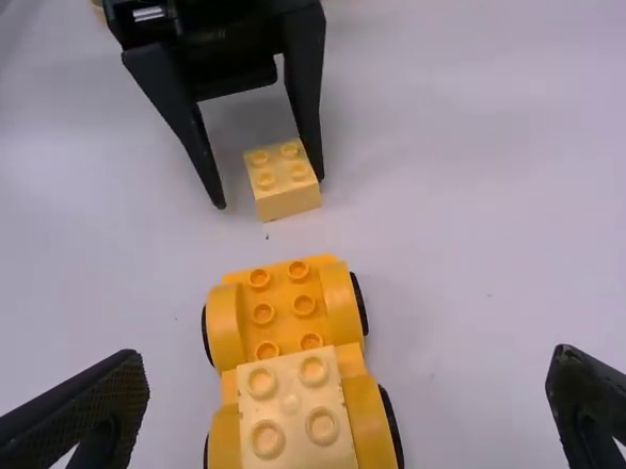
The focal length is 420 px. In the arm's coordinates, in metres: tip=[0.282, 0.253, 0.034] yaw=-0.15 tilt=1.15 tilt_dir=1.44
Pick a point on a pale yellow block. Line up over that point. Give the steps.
Pale yellow block: at (294, 425)
Going straight down, the gripper lands at: (351, 414)
Offset right in the image ≈ -0.017 m
Offset up in the image ≈ -0.003 m
Image right, in the arm's axes = (cos(yaw), sin(yaw)) = (cos(-0.15), sin(-0.15)) = (0.989, -0.149)
Image up, in the arm's axes = (-sin(yaw), cos(yaw)) = (0.149, 0.989)
Move = offset right * image right + offset up * image up = -0.017 * (0.989, -0.149) + (-0.003) * (0.149, 0.989) = (-0.017, 0.000) m
New position = tip + move = (0.282, 0.253) + (-0.017, 0.000) = (0.265, 0.253) m
Length of the move = sqrt((-0.017)^2 + 0.000^2) = 0.017 m
Lined up before the move (within 0.02 m)? 0.017 < 0.02, so yes
